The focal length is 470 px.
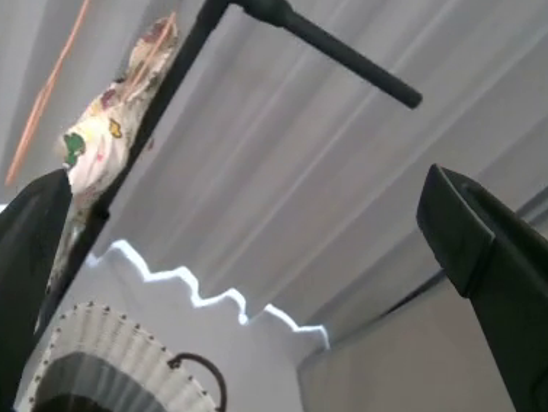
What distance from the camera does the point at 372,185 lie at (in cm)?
146.6

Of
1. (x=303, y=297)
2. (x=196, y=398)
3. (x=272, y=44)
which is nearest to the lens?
(x=196, y=398)

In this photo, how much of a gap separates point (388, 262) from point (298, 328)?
17.30 inches

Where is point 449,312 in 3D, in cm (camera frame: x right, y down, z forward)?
(48.8, 29.7, 140.2)

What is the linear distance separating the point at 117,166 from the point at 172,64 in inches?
5.85

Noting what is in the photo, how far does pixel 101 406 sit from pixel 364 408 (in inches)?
31.11

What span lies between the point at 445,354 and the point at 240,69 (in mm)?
943

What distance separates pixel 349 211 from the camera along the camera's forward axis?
5.024 ft

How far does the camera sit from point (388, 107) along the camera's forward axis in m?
1.286

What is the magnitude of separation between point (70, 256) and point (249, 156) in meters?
0.743

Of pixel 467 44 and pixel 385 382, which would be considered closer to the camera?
pixel 467 44

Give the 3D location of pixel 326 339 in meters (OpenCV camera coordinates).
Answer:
(0.189, 0.497, 1.806)

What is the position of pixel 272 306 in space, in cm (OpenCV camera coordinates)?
(-1.0, 38.4, 183.3)

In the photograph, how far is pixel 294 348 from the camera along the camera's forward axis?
1782 millimetres

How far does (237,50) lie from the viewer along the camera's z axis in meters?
1.117

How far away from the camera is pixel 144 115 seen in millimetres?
567

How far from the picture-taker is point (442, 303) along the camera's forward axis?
143.6 centimetres

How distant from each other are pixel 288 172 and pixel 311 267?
0.443 m

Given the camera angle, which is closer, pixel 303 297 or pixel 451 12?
pixel 451 12

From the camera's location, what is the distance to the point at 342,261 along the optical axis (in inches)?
66.46

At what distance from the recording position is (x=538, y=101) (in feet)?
4.358

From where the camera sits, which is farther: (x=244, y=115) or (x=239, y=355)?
(x=239, y=355)

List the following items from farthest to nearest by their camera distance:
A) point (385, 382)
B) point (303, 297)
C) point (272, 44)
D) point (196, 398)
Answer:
point (303, 297), point (385, 382), point (272, 44), point (196, 398)
